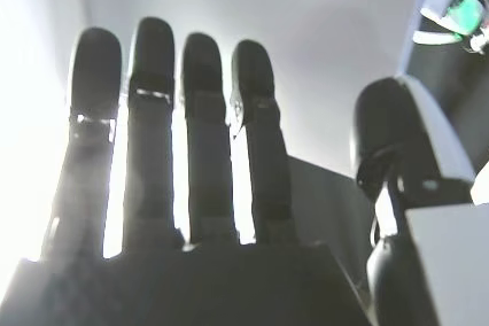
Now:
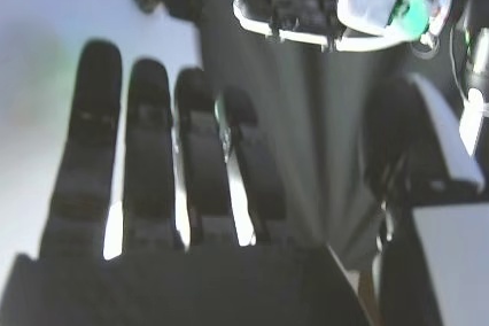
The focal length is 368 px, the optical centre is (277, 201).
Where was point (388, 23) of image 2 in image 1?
[444, 14]
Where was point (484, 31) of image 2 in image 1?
out of view
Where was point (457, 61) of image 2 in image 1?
out of view
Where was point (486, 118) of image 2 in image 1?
out of view
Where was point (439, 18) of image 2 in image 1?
out of view
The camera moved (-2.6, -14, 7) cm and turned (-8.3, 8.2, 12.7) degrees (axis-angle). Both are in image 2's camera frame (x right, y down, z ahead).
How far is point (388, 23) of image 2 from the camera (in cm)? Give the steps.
In image 1: (444, 14)
Lens distortion: too large to triangulate
Depth: about 30.7 cm
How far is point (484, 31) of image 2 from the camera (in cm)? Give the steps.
In image 1: out of view, so can't triangulate
Depth: about 39.0 cm
